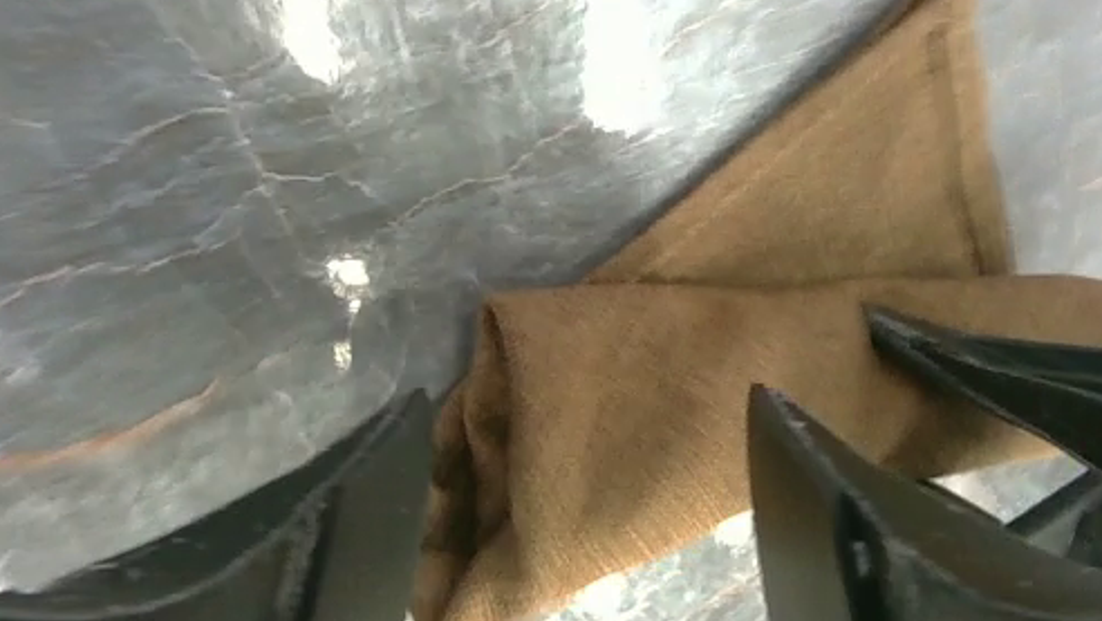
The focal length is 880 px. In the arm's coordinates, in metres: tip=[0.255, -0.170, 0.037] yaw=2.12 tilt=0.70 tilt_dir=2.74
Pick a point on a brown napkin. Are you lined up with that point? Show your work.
Brown napkin: pixel (592, 422)
Where the gripper would land, going straight down: (521, 355)
Gap right in the image ≈ 0.009 m
Gap up in the image ≈ -0.014 m
Image right, in the arm's axes = (cos(yaw), sin(yaw)) = (cos(2.12), sin(2.12)) = (-0.522, 0.853)
Image up, in the arm's axes = (-sin(yaw), cos(yaw)) = (-0.853, -0.522)
Move = gap right * image right + gap up * image up = 0.009 * (-0.522, 0.853) + (-0.014) * (-0.853, -0.522) = (0.007, 0.015) m
Target = tip + move = (0.255, -0.170) + (0.007, 0.015) = (0.262, -0.155) m
Distance to move = sqrt(0.007^2 + 0.015^2) = 0.017 m
Lined up (within 0.02 m)? 0.017 < 0.02, so yes
